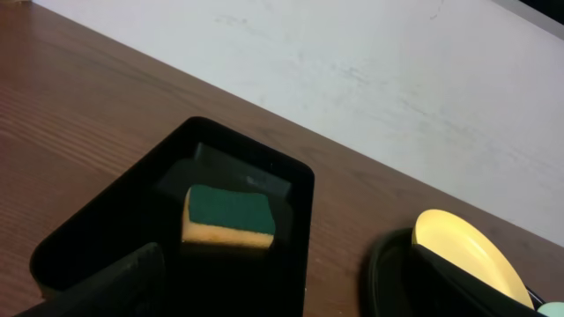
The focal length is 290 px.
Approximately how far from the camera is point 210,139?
39.6 centimetres

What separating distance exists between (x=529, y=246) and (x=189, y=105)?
0.769 metres

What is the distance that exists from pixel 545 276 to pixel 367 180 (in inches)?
15.33

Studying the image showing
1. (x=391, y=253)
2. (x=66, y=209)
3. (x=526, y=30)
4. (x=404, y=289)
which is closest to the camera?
(x=66, y=209)

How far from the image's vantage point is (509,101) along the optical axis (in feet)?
1.811

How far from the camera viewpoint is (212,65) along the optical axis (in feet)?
1.856

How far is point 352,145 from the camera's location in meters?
0.626

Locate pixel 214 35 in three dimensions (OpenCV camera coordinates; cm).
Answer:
(-13.2, -23.3, 53.8)

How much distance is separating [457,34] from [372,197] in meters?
0.325

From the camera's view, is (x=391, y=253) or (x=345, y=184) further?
(x=345, y=184)

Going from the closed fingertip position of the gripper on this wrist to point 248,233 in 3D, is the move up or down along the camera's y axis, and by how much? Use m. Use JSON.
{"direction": "down", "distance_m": 0.040}

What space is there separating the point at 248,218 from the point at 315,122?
1.182 ft

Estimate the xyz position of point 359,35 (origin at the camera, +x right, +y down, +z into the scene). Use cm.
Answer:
(13.5, -22.3, 51.4)

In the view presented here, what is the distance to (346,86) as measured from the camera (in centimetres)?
56.2

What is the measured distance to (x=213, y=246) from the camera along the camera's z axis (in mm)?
277

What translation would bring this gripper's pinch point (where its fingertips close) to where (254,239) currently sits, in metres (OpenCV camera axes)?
(-0.029, 0.047, 0.191)

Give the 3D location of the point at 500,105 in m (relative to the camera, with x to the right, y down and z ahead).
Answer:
(0.425, -0.106, 0.556)

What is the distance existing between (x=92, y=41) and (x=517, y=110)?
0.829m

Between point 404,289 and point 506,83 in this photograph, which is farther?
point 506,83

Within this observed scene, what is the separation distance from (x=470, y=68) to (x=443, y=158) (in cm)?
19.5

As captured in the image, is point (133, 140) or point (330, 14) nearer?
point (133, 140)

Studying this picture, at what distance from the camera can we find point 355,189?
0.499 m

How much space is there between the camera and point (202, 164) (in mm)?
377

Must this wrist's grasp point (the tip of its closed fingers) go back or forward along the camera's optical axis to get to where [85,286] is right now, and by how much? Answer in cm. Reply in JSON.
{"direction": "back", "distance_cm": 3.2}

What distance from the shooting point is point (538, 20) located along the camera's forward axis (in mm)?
482

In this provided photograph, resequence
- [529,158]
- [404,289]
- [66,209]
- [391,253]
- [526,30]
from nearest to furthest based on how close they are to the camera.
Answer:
1. [66,209]
2. [404,289]
3. [391,253]
4. [526,30]
5. [529,158]

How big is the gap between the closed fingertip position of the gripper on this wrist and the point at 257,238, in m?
0.198
